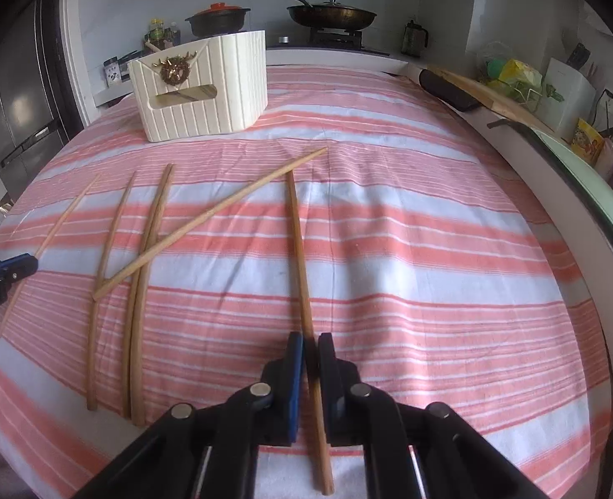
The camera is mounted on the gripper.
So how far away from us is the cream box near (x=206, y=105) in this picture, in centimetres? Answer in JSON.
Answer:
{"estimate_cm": 24.3}
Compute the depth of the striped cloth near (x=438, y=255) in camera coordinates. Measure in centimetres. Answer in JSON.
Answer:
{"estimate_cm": 16.1}
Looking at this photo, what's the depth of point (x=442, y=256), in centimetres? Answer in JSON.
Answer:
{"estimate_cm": 16.0}
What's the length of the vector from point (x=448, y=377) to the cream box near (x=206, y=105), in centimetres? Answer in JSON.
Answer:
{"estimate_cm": 32.9}
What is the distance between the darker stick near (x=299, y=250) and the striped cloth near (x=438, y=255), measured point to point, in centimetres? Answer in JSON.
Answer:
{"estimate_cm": 9.6}
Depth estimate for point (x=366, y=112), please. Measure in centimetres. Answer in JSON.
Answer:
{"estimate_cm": 32.2}
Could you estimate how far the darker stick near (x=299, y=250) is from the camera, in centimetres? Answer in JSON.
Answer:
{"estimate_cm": 16.1}
